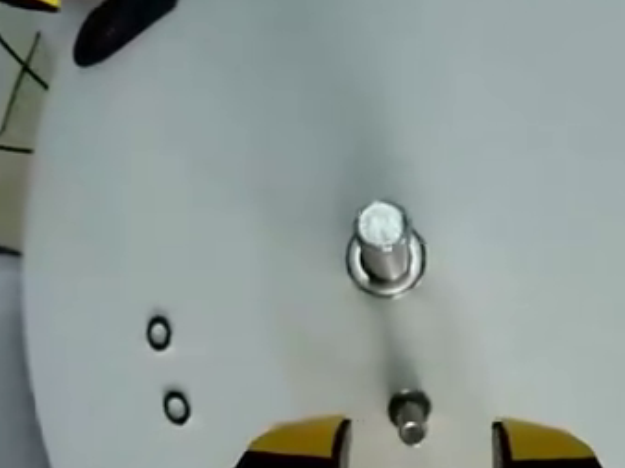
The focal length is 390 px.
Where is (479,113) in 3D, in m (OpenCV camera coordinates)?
(0.090, -0.069, 0.198)

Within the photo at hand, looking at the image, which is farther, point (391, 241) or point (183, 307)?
point (183, 307)

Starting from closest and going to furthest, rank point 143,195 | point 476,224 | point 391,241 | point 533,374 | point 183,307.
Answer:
point 391,241, point 533,374, point 476,224, point 183,307, point 143,195

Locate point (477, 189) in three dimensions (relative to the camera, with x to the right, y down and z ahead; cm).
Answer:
(8.3, -2.3, 18.6)

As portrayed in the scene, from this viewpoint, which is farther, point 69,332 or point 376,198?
point 69,332

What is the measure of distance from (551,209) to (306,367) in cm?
14.7

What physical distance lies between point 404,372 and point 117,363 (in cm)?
16.4

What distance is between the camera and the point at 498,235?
0.177m

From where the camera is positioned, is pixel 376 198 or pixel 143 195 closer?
pixel 376 198

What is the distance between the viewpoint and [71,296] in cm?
22.5

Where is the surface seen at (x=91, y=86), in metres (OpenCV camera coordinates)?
(-0.195, -0.123, 0.281)

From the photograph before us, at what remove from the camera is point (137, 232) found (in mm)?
224

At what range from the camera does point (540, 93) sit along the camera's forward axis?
0.194 meters

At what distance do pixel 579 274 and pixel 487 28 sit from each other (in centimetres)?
16.8

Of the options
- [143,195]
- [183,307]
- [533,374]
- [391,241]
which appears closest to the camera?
[391,241]

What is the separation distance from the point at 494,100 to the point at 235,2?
20.9 centimetres

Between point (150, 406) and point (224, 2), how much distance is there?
28.5 centimetres

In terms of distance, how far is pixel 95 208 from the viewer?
23.9cm

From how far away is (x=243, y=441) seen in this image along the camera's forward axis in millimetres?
176

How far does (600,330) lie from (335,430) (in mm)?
146

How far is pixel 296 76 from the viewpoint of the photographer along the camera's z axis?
0.755 feet

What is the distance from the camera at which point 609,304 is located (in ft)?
0.503

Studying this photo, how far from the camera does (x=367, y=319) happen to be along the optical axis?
7.08 inches
